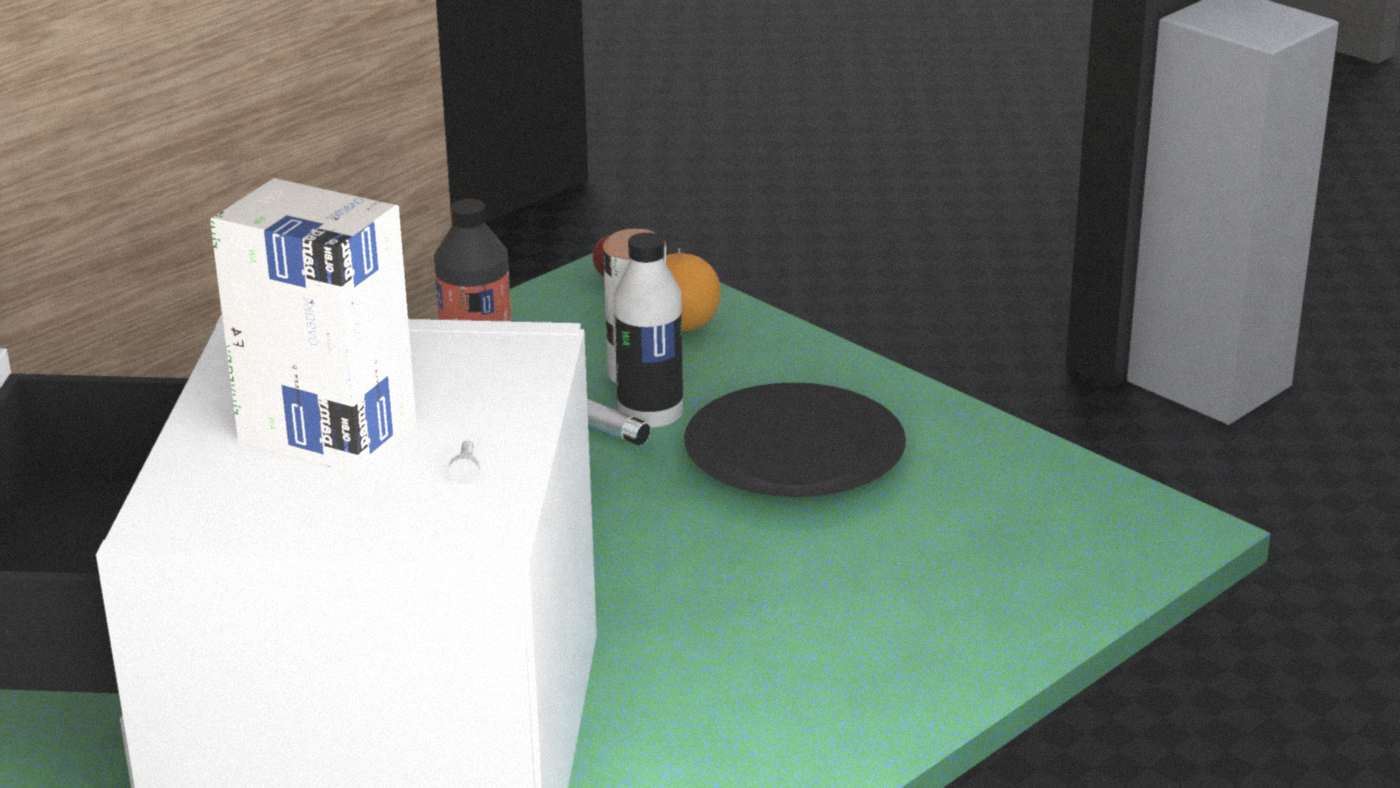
(1) Has the plate at [795, 439] got more than 3 metres of space between it and the camera? Return a boolean.
Solution: false
(2) camera distance: the bolt at [464, 465] less than the bottle at [472, 268]? Return a boolean.
Solution: true
(3) Give the depth of the spot at [541, 721] relative to the camera.
Solution: 1.47 metres
(4) Am I right that the spot at [492, 739] is closer to the camera than the battery at [617, 423], or not? Return a boolean.
Solution: true
(5) Quick one: how much further out is the spot at [1341, 53] than the spot at [443, 326]?
Solution: 3.08 metres
